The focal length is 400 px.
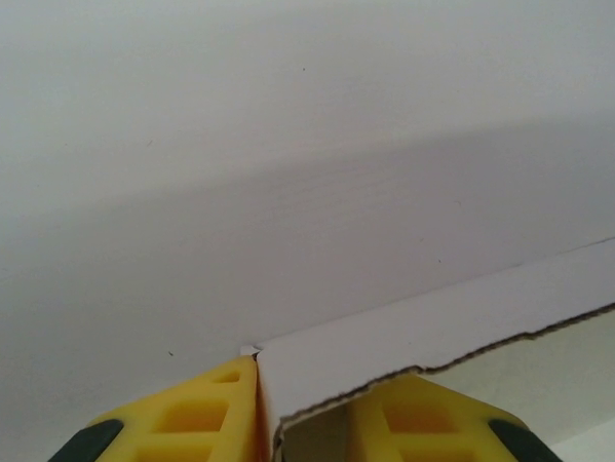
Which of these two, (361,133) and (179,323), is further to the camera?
(361,133)

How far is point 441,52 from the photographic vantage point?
9.34 inches

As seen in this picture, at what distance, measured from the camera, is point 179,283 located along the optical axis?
18.1cm

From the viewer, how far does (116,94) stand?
0.198m

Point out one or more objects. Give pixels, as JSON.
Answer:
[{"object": "box", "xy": [443, 328]}]

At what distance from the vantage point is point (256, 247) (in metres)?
0.191

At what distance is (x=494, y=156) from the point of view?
0.741ft

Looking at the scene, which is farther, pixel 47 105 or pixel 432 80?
pixel 432 80

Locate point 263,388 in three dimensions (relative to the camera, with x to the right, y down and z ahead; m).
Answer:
(-0.008, 0.030, 0.077)

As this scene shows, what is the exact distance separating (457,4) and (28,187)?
0.854ft

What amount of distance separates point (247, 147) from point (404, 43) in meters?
0.114

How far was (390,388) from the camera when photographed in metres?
0.075

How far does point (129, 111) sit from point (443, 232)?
0.169 m

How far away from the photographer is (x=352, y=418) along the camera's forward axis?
70 millimetres

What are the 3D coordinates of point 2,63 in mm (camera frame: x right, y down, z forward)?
(-148, -81, 192)

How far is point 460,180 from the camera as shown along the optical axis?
218 millimetres

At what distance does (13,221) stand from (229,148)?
0.333 ft

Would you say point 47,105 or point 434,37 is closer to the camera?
point 47,105
